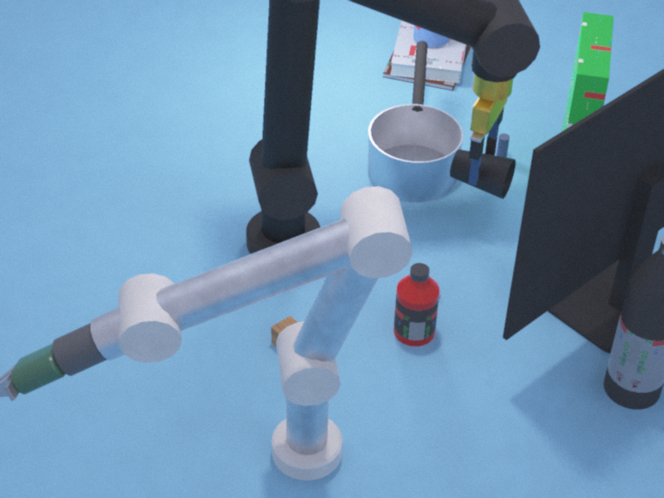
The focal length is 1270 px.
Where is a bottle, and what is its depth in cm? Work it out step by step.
Position in the image: (416, 307)
Edges: (395, 302), (437, 306)
Span in the image = √((437 - 395)² + (306 - 302)²) = 42 px
True span ≈ 6.6 cm
Depth = focal length · true span / span in the image = 1270 · 6.6 / 42 = 199.6 cm
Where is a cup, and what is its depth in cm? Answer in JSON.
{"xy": [490, 172], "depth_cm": 213.4}
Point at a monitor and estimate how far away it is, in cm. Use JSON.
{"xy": [591, 216], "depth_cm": 186.6}
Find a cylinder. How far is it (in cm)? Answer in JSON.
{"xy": [503, 145], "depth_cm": 234.4}
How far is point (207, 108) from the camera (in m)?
2.475
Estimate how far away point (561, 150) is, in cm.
169.0
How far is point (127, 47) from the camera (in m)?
2.620
